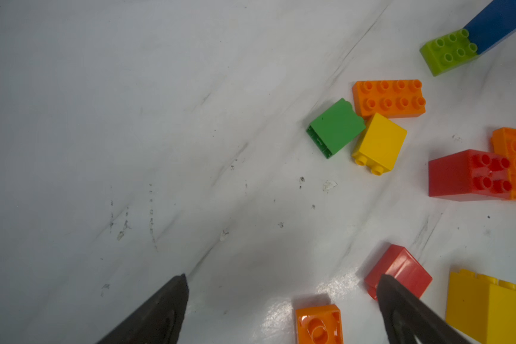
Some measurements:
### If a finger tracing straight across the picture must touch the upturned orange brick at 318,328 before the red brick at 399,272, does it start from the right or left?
left

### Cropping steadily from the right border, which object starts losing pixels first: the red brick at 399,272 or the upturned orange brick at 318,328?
the red brick

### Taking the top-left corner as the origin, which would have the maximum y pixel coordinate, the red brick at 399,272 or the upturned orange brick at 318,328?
the upturned orange brick

